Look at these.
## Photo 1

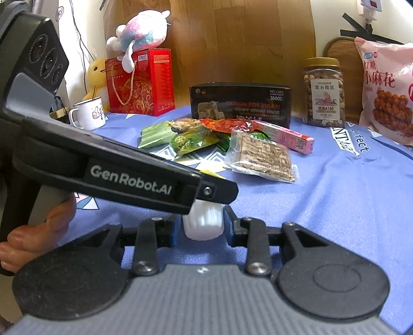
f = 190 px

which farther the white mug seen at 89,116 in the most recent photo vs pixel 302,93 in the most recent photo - The white mug seen at 89,116 in the most recent photo
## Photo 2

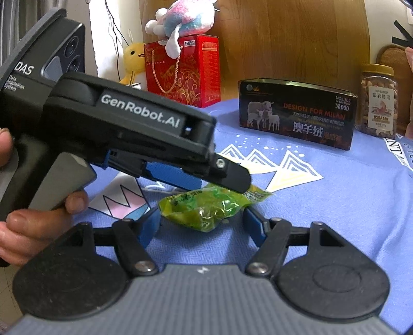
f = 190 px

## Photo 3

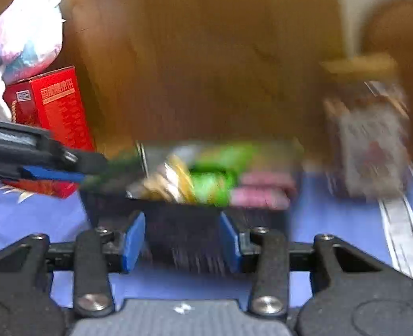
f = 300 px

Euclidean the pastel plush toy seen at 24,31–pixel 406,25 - 505 millimeters
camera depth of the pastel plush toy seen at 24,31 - 337 millimeters
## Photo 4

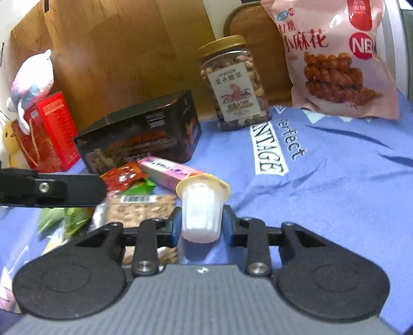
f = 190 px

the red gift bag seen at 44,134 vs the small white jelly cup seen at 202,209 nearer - The small white jelly cup
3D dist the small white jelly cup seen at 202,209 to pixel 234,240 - 33 millimeters
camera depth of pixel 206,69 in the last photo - 284 millimeters
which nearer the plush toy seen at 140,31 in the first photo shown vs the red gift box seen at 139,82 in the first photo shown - The plush toy
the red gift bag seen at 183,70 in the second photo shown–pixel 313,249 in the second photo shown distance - 486 millimeters
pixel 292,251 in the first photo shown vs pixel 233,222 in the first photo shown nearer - Pixel 292,251 in the first photo shown
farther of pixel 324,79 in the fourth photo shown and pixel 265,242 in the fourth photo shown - Pixel 324,79 in the fourth photo shown
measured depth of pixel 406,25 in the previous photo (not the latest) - 248 millimeters
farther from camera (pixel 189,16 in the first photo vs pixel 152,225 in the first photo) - Pixel 189,16 in the first photo
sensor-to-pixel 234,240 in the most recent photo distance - 93 millimeters
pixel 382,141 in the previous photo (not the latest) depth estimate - 240 millimeters
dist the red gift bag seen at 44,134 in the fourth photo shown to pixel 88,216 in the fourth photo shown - 345 millimeters
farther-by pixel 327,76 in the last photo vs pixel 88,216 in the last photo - 40 millimeters
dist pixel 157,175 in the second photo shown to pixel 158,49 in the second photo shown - 455 millimeters
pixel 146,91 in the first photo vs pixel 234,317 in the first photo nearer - Pixel 234,317 in the first photo
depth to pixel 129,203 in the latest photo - 169 millimeters
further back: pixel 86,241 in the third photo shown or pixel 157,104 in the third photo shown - Pixel 157,104 in the third photo shown
